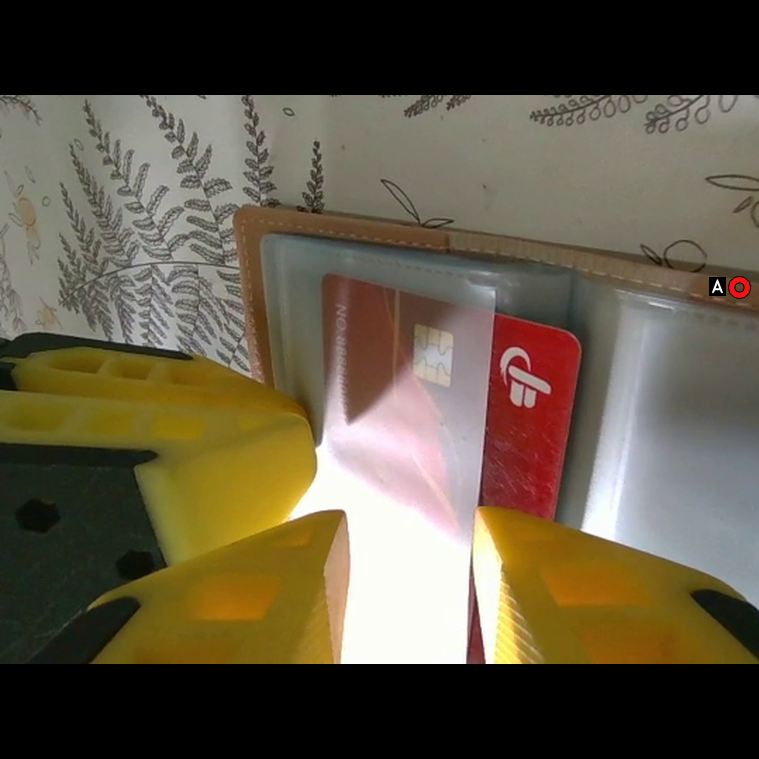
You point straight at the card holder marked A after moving 47 mm right and 43 mm up.
